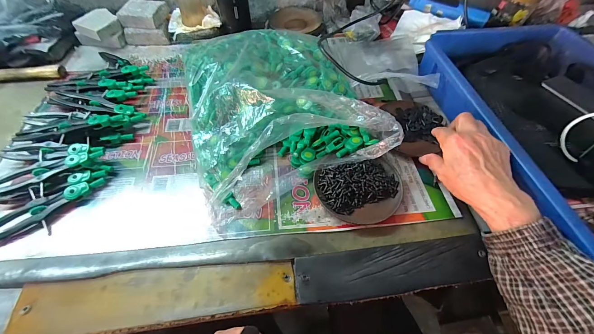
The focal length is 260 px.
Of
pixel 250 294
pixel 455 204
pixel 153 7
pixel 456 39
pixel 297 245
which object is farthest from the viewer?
pixel 153 7

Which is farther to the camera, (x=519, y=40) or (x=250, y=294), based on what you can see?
(x=519, y=40)

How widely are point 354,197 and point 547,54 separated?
1.716ft

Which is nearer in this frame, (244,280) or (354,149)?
(244,280)

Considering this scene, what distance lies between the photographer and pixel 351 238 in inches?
12.44

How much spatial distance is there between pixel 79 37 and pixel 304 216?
0.622 m

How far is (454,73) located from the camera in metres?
0.395

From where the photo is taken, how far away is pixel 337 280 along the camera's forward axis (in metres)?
0.278

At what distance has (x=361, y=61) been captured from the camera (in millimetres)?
497

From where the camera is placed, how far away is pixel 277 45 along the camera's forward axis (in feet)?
1.410

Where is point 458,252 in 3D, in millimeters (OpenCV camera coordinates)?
(190, 101, 302)

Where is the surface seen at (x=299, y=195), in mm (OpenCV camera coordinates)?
(4, 38, 348)

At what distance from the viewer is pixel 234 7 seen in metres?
0.536

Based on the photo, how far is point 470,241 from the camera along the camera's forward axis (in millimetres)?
308

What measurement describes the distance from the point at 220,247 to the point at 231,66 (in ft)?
0.855

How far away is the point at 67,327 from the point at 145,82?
1.280 ft

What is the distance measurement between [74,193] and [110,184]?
0.039 meters

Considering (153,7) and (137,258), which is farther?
(153,7)

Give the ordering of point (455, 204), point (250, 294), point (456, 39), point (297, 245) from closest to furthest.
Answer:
point (250, 294) → point (297, 245) → point (455, 204) → point (456, 39)

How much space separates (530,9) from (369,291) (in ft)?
2.255

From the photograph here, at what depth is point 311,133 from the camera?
37.9 cm

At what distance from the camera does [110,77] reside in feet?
1.484

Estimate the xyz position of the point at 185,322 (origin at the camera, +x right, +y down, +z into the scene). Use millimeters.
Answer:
(-115, 161, 264)
